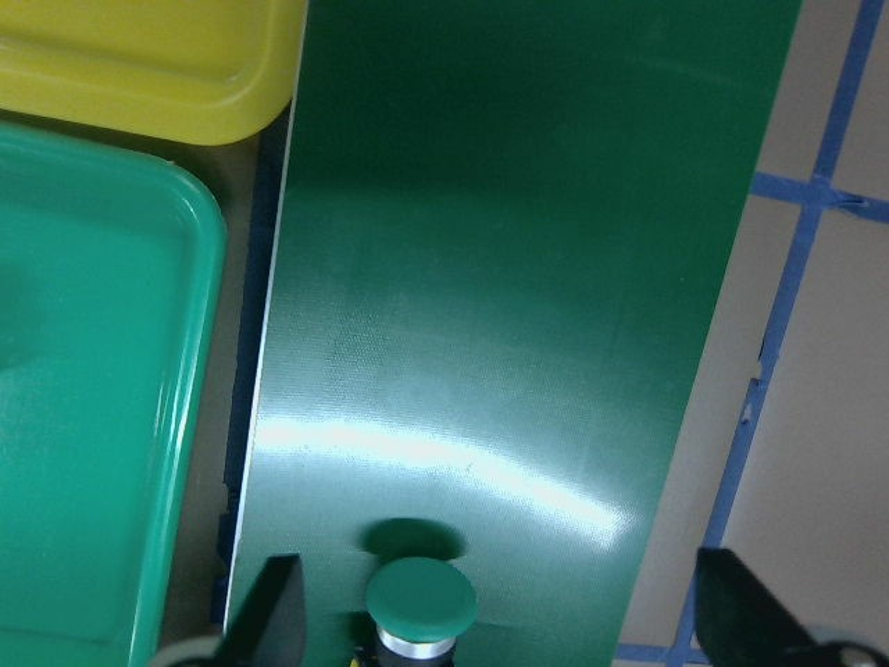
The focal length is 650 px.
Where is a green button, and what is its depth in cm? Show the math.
Position in the image: (421, 598)
Edges: (367, 600), (475, 600)
Size in the image = 475 - 367 = 108 px
Actual size ≈ 3.8 cm
Depth = focal length * actual size / size in the image = 650 * 3.8 / 108 = 22.9 cm
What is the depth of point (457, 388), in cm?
22.0
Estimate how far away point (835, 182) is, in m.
0.290
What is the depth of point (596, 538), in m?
0.238
